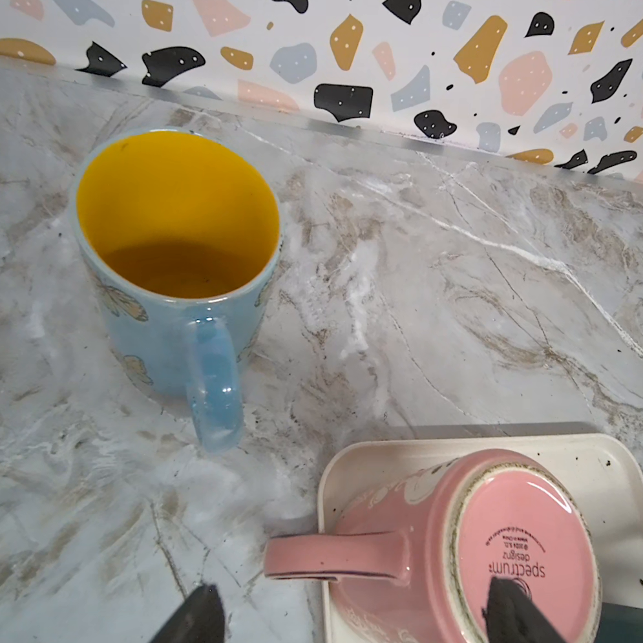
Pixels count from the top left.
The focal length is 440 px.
<question>Would a small leftward step of the gripper, as seen by the wrist camera, shrink its side-to-side gap to the handle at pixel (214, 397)?</question>
<answer>Yes.</answer>
<question>Suppose a fan blew on the handle from the side that faces away from the centre of the picture. Which way would it get pushed, left or right?</question>
<answer>Right.</answer>
<question>If this photo were printed and then turned round through a full circle, which side would the mug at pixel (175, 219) be on, right or left?</question>
<answer>Left.</answer>
<question>In the camera image, which side of the mug, right or left, is the one farther from the gripper?</question>
<answer>Left.</answer>
